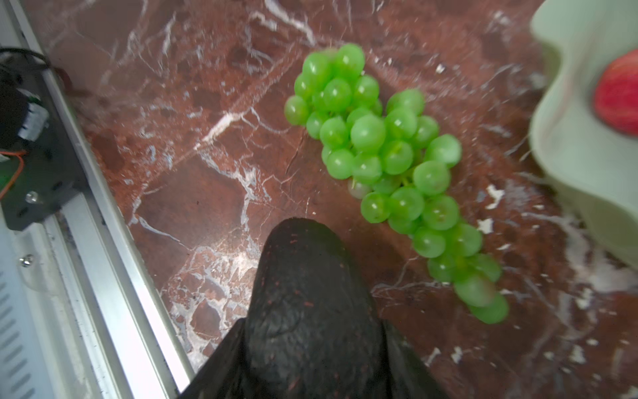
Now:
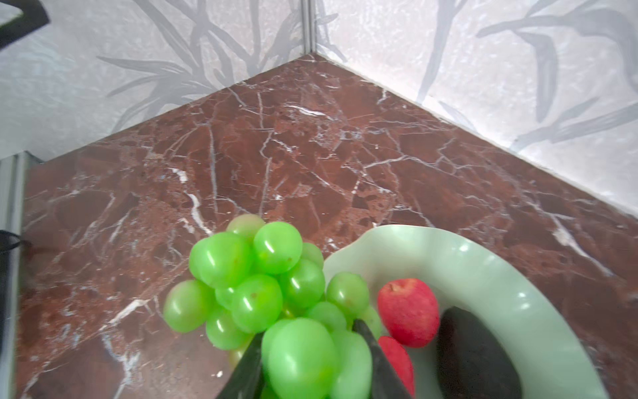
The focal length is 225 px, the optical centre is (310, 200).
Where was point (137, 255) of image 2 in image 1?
[208, 65]
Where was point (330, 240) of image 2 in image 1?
[497, 15]
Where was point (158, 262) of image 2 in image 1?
[241, 70]
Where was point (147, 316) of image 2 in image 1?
[250, 130]
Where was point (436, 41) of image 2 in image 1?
out of view
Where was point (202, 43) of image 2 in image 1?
out of view
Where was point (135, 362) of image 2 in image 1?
[253, 177]
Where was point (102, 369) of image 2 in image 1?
[215, 187]
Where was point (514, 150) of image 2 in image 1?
out of view
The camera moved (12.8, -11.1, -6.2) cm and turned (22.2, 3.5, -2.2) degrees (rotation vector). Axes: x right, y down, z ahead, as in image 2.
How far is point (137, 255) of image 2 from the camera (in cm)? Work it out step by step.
Same point in image 1: (208, 65)
Lens distortion: small, but non-square pixels can throw off triangulation
Depth ~ 31.5 cm
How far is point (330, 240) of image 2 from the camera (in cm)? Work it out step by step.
Same point in image 1: (497, 15)
Lens distortion: small, but non-square pixels can throw off triangulation
Depth ~ 31.1 cm
